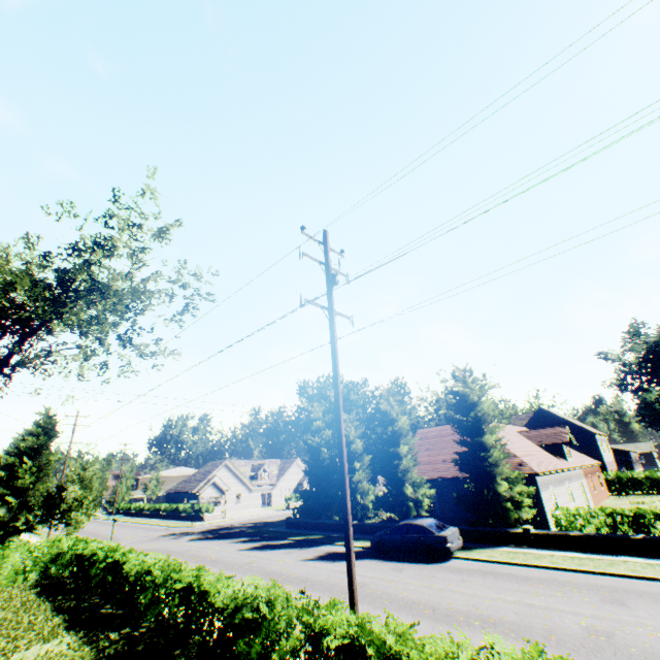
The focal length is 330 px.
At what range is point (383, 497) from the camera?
2312 centimetres

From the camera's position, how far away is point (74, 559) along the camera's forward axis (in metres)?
17.5

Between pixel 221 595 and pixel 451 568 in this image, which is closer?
pixel 221 595

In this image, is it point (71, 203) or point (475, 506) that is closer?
point (71, 203)

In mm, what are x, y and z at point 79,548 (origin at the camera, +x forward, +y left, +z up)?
(17312, 13120, -11442)

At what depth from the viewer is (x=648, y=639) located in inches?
315

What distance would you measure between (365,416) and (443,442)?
8.14 metres

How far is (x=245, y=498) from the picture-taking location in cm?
5447

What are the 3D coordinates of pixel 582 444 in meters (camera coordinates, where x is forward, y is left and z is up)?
(43.88, -33.52, -15.29)

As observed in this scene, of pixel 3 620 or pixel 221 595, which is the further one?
pixel 3 620

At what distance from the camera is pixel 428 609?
34.7 feet

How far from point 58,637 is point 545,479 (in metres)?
26.0

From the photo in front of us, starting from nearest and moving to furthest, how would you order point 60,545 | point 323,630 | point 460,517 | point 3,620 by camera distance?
point 323,630 → point 3,620 → point 60,545 → point 460,517

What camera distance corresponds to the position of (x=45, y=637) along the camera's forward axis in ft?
34.2

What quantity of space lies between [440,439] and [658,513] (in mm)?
15374

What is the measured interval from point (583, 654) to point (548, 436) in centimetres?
2745

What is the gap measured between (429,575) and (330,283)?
13.0m

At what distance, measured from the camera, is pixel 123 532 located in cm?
3547

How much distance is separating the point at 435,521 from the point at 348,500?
12.3 meters

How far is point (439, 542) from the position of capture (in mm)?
16234

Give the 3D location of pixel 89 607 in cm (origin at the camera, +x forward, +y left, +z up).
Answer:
(1304, 951, -1098)

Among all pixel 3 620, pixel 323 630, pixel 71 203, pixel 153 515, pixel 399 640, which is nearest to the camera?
pixel 399 640

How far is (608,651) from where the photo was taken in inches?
302
